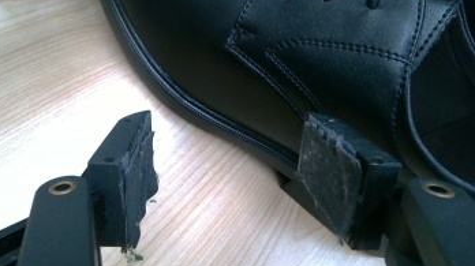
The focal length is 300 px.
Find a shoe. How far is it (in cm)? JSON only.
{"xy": [262, 44], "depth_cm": 13.1}
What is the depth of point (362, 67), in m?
0.113
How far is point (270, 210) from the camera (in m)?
0.173
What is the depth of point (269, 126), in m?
0.150
